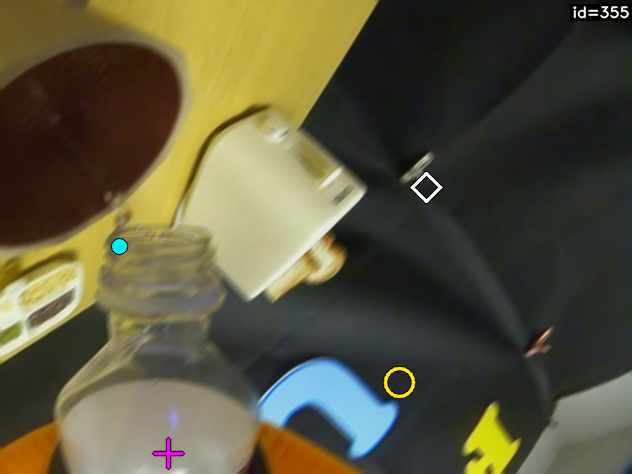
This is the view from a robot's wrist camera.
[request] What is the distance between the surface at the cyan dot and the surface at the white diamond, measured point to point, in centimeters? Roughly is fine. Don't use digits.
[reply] One hundred five centimetres.
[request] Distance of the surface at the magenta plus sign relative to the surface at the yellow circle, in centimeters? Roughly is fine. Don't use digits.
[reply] Eighty-one centimetres.
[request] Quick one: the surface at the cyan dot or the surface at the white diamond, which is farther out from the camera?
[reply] The surface at the white diamond.
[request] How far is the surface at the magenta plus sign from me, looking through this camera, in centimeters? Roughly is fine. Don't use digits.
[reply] Eight centimetres.
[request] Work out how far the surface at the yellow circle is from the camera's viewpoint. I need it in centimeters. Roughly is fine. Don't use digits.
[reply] Seventy-nine centimetres.
